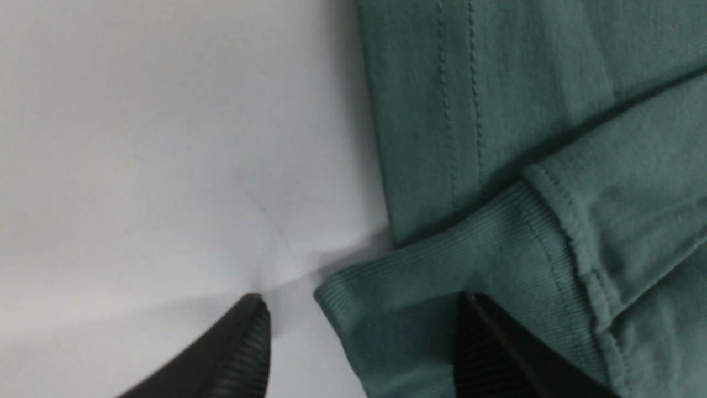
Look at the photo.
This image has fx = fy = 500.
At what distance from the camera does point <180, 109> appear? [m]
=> Close to 0.110 meters.
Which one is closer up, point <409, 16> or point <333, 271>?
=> Point <409, 16> is the nearer one.
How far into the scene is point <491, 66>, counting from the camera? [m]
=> 0.107 meters or so.
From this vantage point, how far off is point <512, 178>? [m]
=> Maybe 0.115 meters.
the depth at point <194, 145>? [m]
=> It's about 0.113 meters away.
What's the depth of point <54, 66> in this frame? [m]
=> It's 0.106 meters away.
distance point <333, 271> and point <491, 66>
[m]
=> ~0.061 meters
